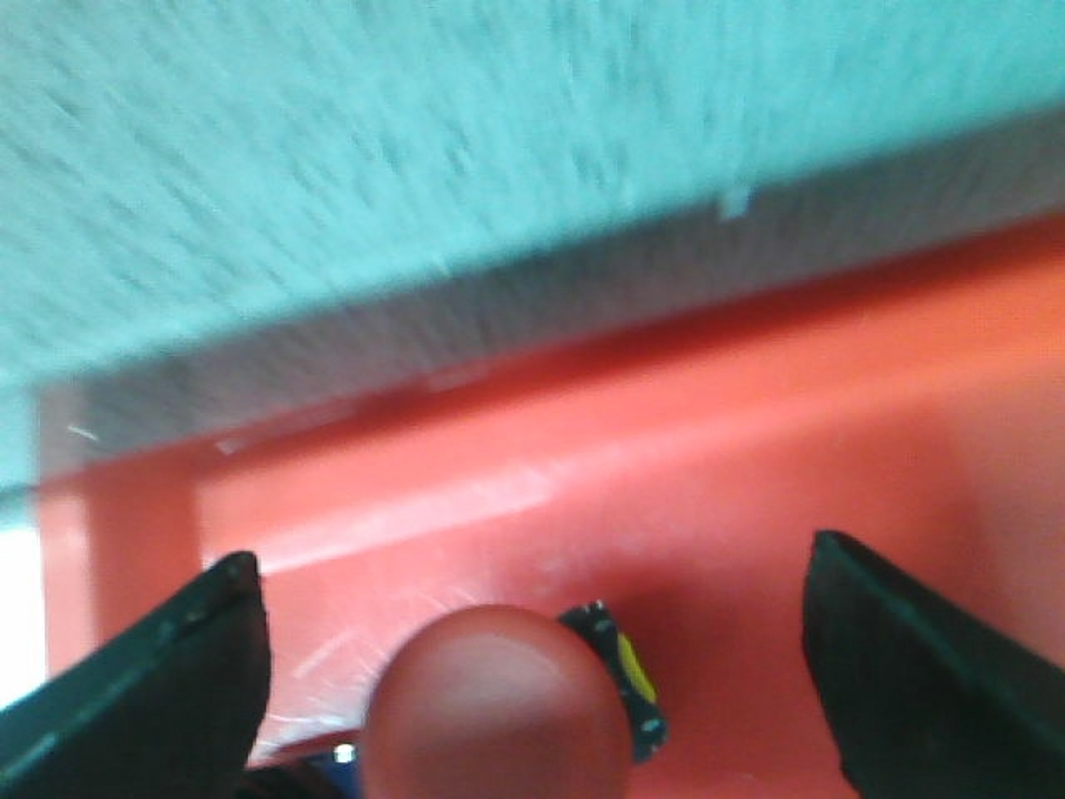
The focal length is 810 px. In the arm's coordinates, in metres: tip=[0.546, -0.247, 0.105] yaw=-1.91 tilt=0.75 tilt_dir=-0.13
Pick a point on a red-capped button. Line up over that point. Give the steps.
Red-capped button: pixel (483, 699)
Going straight down, the gripper lands at: (543, 603)
Error right in the picture ≈ -0.006 m
Error up in the picture ≈ -0.013 m
Picture right, in the arm's axes = (cos(yaw), sin(yaw)) = (cos(-1.91), sin(-1.91)) = (-0.333, -0.943)
Picture up, in the arm's axes = (-sin(yaw), cos(yaw)) = (0.943, -0.333)
Move = error right × picture right + error up × picture up = -0.006 × (-0.333, -0.943) + (-0.013) × (0.943, -0.333) = (-0.010, 0.010) m
Goal = tip + move = (0.546, -0.247) + (-0.010, 0.010) = (0.536, -0.237) m
Length of the move = √((-0.010)² + 0.010²) = 0.014 m
Lined up before the move (within 0.02 m)? 0.014 < 0.02, so yes
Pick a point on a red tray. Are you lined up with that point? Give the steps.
Red tray: pixel (751, 466)
Going straight down, the gripper lands at: (543, 603)
Error right in the picture ≈ 0.036 m
Error up in the picture ≈ 0.033 m
Picture right, in the arm's axes = (cos(yaw), sin(yaw)) = (cos(-1.91), sin(-1.91)) = (-0.333, -0.943)
Picture up, in the arm's axes = (-sin(yaw), cos(yaw)) = (0.943, -0.333)
Move = error right × picture right + error up × picture up = 0.036 × (-0.333, -0.943) + 0.033 × (0.943, -0.333) = (0.019, -0.045) m
Goal = tip + move = (0.546, -0.247) + (0.019, -0.045) = (0.565, -0.292) m
Length of the move = √(0.019² + (-0.045)²) = 0.049 m
Lined up (within 0.02 m)? 0.049 ≥ 0.02, so no
